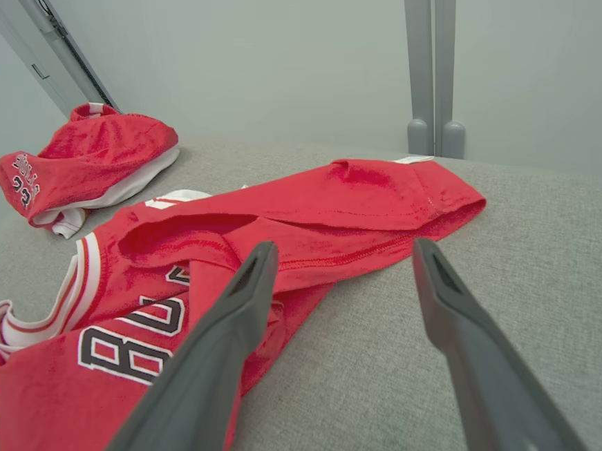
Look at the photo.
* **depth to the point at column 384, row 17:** 21 inches
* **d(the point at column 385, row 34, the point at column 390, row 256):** 18 inches
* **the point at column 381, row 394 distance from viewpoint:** 7 inches
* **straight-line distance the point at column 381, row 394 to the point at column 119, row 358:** 7 inches
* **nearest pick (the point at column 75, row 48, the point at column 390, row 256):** The point at column 390, row 256
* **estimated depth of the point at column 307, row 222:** 9 inches
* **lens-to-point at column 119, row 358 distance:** 9 inches
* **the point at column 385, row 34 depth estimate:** 22 inches
